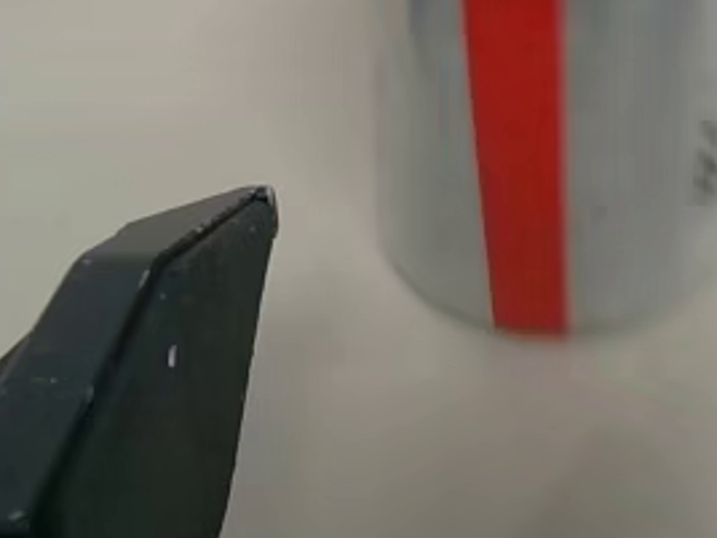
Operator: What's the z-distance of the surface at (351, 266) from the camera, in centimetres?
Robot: 16.1 centimetres
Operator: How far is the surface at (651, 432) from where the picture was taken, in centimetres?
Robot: 13.8 centimetres
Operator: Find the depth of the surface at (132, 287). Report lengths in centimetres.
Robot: 7.8 centimetres
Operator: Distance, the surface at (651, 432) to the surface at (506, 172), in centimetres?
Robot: 4.1 centimetres
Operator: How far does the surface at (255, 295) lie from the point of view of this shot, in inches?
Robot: 4.0 inches
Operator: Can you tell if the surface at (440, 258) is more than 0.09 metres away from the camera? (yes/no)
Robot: yes
